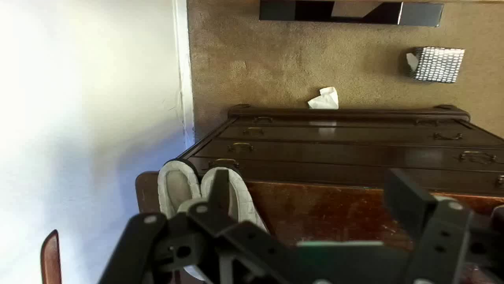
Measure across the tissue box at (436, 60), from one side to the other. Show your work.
Physical size ≈ 11.3 cm
Opposite edges: (435, 81), (438, 47)
Size in the image = sqrt((438 - 435)^2 + (81 - 47)^2) = 34 px
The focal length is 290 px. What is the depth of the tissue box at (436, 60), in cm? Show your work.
Depth = focal length * physical size / size in the image = 290 * 11.3 / 34 = 96.4 cm
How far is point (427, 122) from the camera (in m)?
1.02
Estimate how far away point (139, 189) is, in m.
0.60
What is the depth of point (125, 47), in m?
0.92
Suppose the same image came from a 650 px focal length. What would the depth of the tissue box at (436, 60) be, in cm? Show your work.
Depth = focal length * physical size / size in the image = 650 * 11.3 / 34 = 216.0 cm
